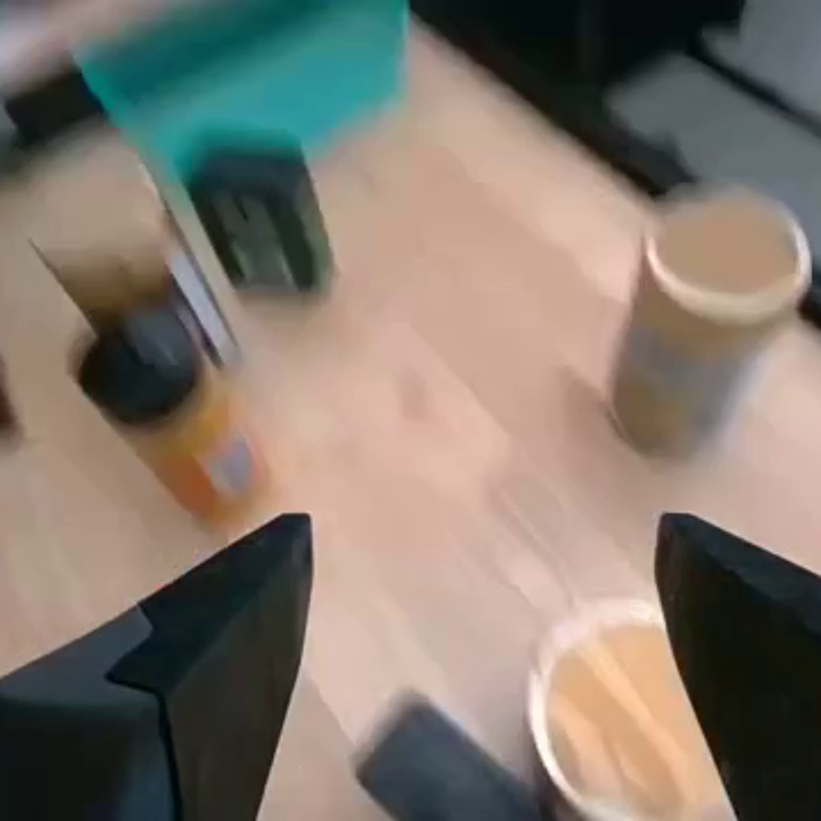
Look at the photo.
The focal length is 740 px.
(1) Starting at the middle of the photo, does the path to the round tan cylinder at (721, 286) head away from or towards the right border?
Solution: towards
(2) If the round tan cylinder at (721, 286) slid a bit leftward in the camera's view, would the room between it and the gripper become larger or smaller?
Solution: smaller
